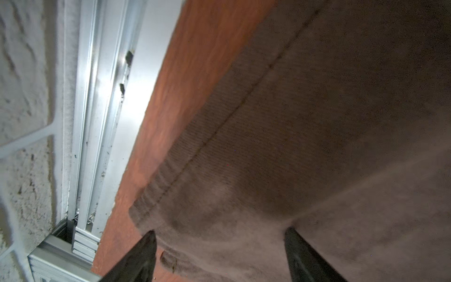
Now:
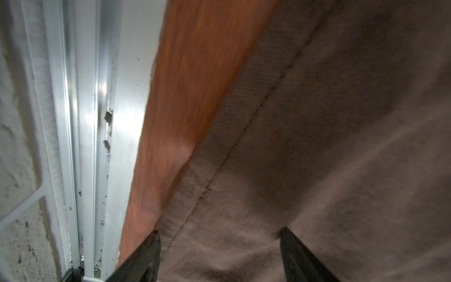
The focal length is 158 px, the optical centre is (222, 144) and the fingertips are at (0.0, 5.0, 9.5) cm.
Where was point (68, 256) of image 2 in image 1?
[65, 205]
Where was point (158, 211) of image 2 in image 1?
[159, 162]
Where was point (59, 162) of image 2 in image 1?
[73, 104]
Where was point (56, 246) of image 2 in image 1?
[56, 191]
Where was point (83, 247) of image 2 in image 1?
[80, 199]
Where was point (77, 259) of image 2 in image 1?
[73, 211]
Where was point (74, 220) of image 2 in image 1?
[77, 169]
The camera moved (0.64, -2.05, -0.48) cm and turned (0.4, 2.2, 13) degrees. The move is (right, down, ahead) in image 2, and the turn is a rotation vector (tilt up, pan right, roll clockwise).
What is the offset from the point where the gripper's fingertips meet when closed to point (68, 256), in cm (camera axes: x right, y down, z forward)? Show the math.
Match in image 1: (65, 205)
Lens distortion: small, but non-square pixels can throw off triangulation
Depth: about 19.7 cm
Right of the camera: about -19.3 cm
Down from the camera: about 13.1 cm
From the fingertips = (right, down, depth) - fingertips = (-19.3, 13.1, 19.7) - (0.0, 5.0, 9.5) = (-19.3, 8.1, 10.2) cm
Would closing now pinch that exact spot? no
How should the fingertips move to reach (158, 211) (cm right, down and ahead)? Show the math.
Match in image 1: (159, 162)
Lens distortion: small, but non-square pixels can throw off triangulation
Depth: about 9.6 cm
Right of the camera: about -3.9 cm
Down from the camera: about 3.8 cm
From the fingertips = (right, down, depth) - fingertips = (-3.9, 3.8, 9.6) - (0.0, 5.0, 9.5) = (-3.9, -1.2, 0.1) cm
Would closing now pinch that exact spot? maybe
